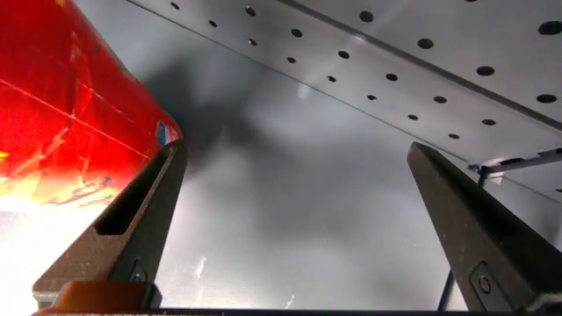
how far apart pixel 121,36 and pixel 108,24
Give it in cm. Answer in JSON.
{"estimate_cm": 1.3}
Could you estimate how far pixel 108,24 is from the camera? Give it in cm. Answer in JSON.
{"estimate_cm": 19.1}
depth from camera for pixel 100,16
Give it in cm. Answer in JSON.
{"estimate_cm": 19.1}
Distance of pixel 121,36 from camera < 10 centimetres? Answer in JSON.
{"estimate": false}
